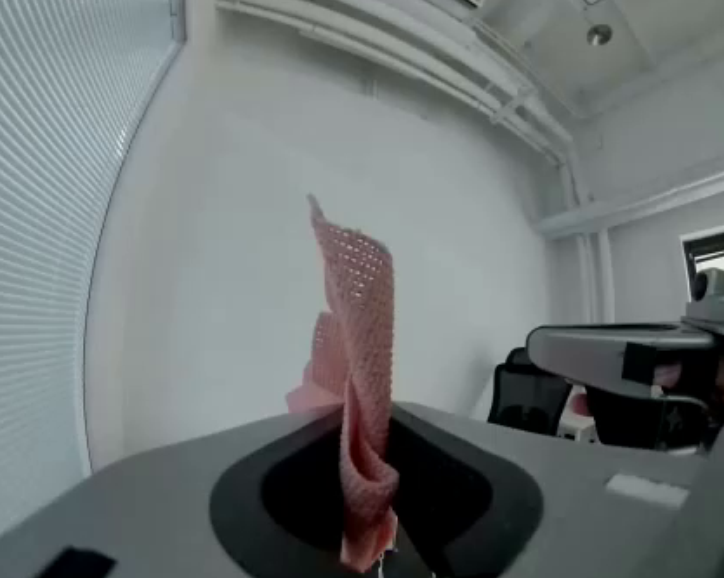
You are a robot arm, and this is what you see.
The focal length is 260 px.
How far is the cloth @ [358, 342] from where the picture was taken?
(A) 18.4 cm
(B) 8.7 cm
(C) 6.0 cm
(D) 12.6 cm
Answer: B
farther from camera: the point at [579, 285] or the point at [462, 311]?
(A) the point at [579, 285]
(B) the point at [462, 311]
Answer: A
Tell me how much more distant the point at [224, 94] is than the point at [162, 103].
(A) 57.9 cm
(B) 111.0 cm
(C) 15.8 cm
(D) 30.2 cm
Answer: D
